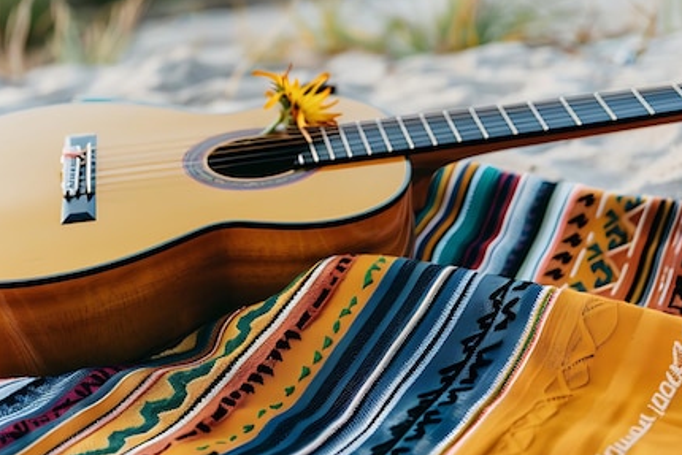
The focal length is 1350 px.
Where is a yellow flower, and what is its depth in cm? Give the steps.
Position in the image: (300, 102)
Endpoints: (252, 73), (337, 118)
Size in pixels = sqrt((337 - 252)^2 + (118 - 73)^2) = 96 px
Real size ≈ 10.0 cm
Depth = focal length * real size / size in pixels = 1350 * 10.0 / 96 = 140.6 cm
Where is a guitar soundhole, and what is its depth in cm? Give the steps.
Position in the image: (246, 160)
Endpoints: (184, 162), (295, 159)
Size in pixels = sqrt((295 - 184)^2 + (162 - 159)^2) = 111 px
Real size ≈ 11.4 cm
Depth = focal length * real size / size in pixels = 1350 * 11.4 / 111 = 138.6 cm
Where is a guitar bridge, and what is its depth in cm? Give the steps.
Position in the image: (80, 178)
Endpoints: (78, 221), (80, 135)
Size in pixels = sqrt((80 - 78)^2 + (221 - 135)^2) = 86 px
Real size ≈ 8.6 cm
Depth = focal length * real size / size in pixels = 1350 * 8.6 / 86 = 135.0 cm
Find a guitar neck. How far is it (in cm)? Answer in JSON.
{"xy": [513, 124], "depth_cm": 134.7}
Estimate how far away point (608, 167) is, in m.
1.663
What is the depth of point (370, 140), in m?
1.385
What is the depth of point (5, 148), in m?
1.439
